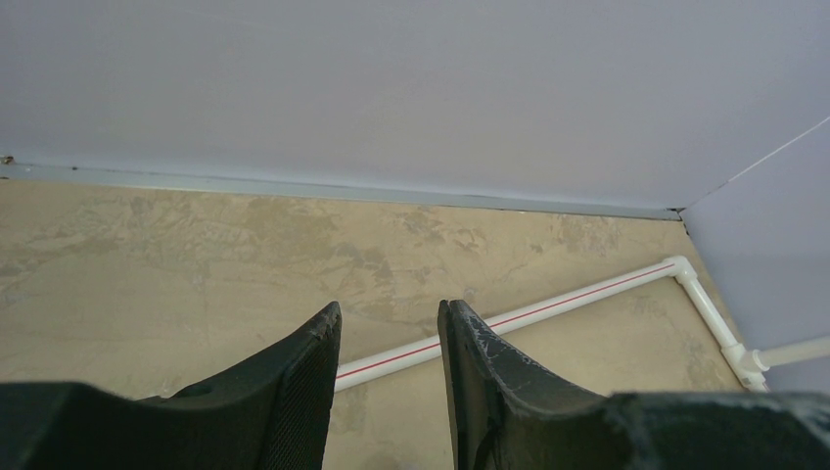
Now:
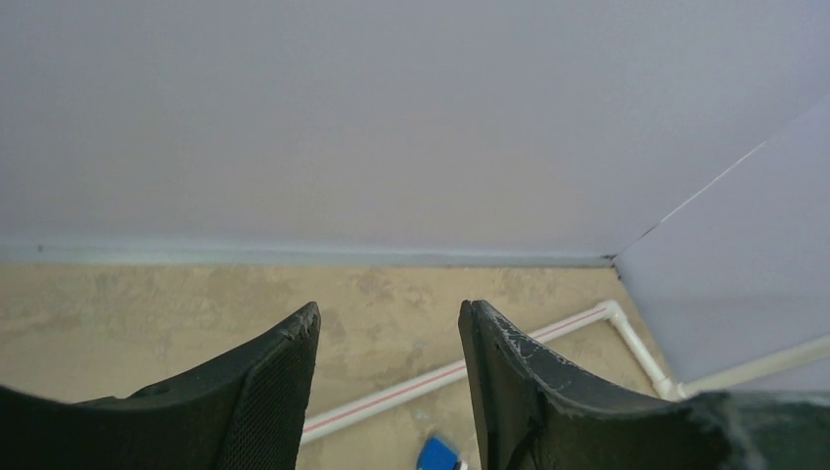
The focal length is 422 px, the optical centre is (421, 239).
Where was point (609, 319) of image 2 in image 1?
[676, 276]
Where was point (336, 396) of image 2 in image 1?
[382, 339]
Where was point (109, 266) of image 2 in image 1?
[144, 190]
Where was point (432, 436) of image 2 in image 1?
hidden
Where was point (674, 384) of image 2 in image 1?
[748, 350]
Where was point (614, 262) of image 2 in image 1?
[681, 216]
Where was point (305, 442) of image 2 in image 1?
[349, 388]
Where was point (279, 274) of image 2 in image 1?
[322, 208]
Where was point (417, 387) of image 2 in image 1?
hidden
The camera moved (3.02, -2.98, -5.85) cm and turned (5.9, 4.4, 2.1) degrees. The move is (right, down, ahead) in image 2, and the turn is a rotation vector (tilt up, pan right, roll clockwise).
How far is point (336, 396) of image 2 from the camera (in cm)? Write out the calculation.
In image 1: (382, 339)
Lens distortion: small
Corrected for the turn = (382, 339) rotated by (-5.9, -4.4, -2.1) degrees = (352, 390)
Parallax in x = 352 - 336 = 16 px
Pixels from centre = 352 - 421 = -69 px
Depth = (focal length * move right - pixels from centre * move ahead) / parallax = (422 * 3.02 - (-69) * (-5.85)) / 16 = (1274.44 - 403.65) / 16 = 870.79 / 16 = 54.4 cm
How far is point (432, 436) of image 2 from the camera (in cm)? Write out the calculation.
In image 1: hidden, so can't triangulate
Depth by eye ≈ 54.5 cm
